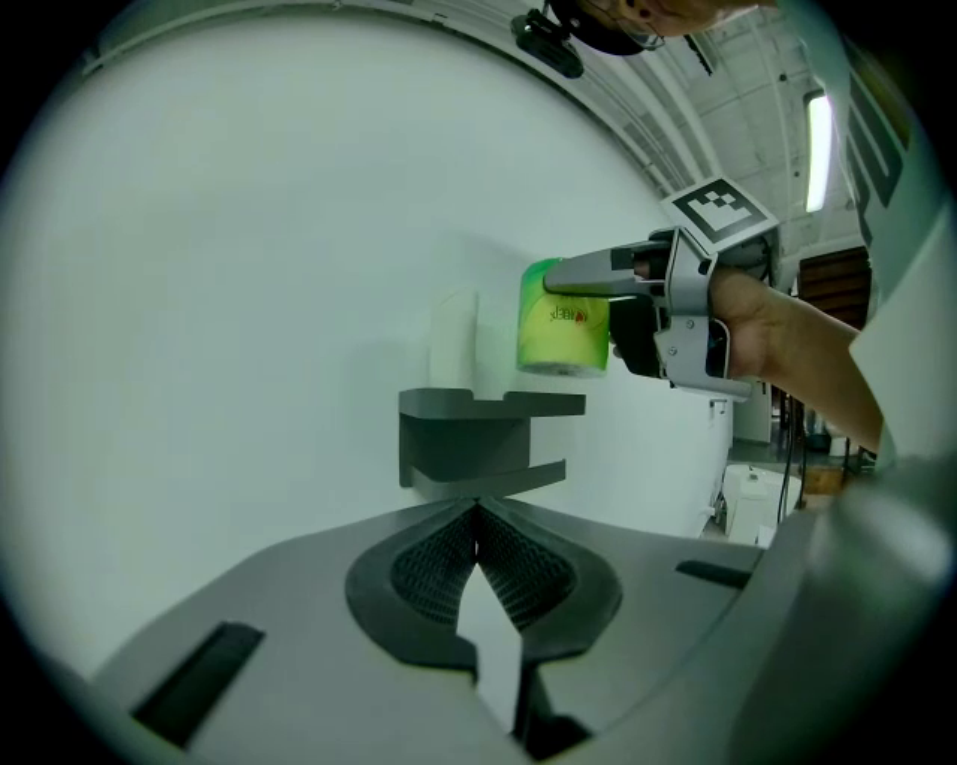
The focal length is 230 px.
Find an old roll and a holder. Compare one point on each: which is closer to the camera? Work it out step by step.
Old roll: pixel (453, 342), depth ≈ 17.7 cm
Holder: pixel (480, 435), depth ≈ 25.2 cm
Comparison: 17.7 < 25.2
Closer to the camera: old roll
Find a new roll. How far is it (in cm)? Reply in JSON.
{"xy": [562, 320], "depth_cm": 17.7}
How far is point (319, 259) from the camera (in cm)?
18.1
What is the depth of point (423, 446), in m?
0.219
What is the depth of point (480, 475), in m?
0.248
